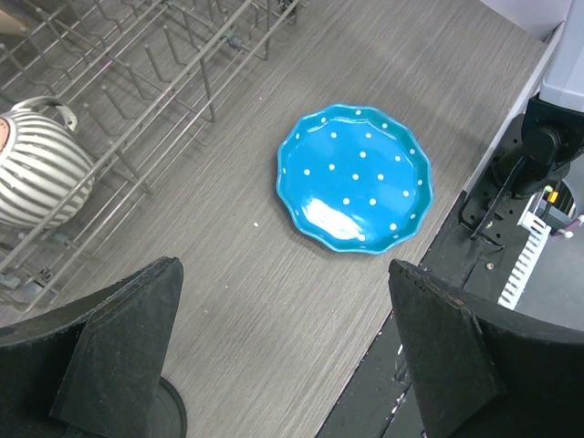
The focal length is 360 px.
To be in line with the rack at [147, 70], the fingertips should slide one hundred eighty-three millimetres to the left.
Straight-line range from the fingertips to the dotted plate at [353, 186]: three hundred thirteen millimetres.
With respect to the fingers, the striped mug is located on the left.
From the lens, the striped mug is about two hundred eighty-seven millimetres away.
